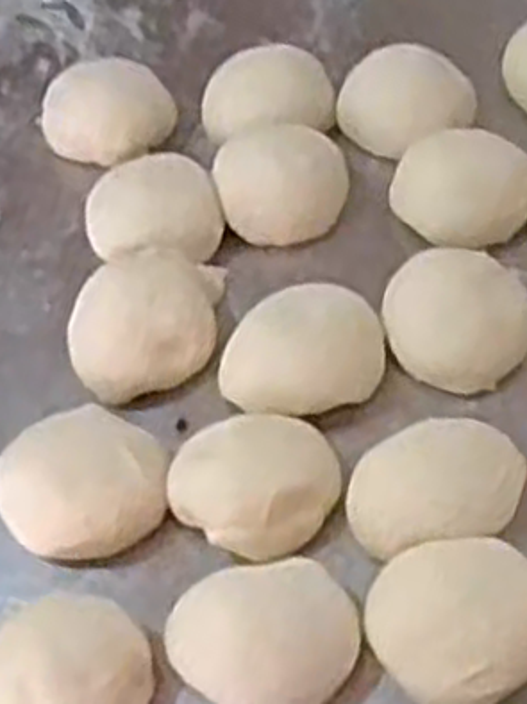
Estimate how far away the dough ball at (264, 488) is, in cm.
54.7
